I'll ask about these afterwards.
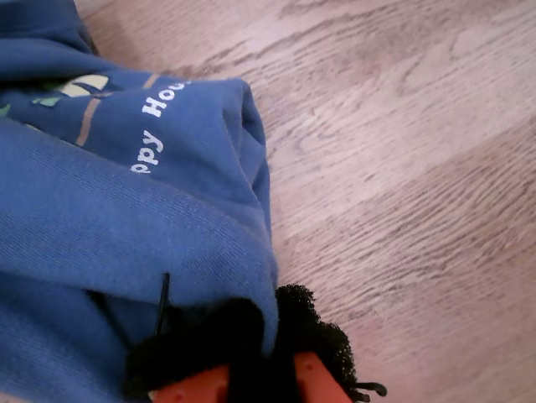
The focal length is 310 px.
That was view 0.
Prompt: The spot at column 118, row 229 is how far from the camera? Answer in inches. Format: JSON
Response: {"result_in": 3.5}

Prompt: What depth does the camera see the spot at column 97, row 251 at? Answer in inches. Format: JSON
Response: {"result_in": 3.6}

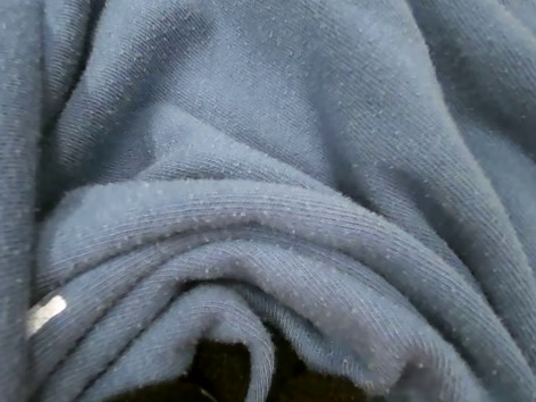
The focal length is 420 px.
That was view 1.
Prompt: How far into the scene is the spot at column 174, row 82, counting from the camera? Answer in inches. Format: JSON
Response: {"result_in": 4.2}

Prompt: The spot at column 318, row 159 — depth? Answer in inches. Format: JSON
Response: {"result_in": 4.1}

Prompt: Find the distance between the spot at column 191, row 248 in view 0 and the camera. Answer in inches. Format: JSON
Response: {"result_in": 3.5}

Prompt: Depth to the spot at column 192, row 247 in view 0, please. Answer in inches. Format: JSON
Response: {"result_in": 3.5}

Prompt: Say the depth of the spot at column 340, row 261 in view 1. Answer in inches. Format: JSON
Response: {"result_in": 3.4}

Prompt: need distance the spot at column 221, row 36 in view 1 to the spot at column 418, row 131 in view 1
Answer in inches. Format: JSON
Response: {"result_in": 2.1}

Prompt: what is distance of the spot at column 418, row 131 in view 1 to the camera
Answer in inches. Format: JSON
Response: {"result_in": 3.7}

